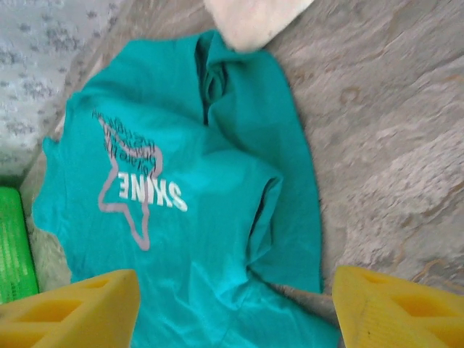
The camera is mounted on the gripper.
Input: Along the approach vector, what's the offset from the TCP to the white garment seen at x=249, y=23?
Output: Roughly 7.3 in.
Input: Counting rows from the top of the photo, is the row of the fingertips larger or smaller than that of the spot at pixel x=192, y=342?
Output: Smaller.
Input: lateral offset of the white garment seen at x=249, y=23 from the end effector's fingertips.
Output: Right by 0.5 in.
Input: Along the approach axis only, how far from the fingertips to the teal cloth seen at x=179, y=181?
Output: Roughly 7.0 in.
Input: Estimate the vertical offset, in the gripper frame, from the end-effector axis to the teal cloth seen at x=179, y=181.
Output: Down by 2.1 in.
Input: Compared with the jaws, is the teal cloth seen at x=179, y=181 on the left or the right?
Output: Left.
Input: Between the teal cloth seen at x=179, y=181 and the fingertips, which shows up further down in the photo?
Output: The fingertips.
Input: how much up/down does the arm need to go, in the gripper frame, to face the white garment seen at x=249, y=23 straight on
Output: Up by 3.3 in.
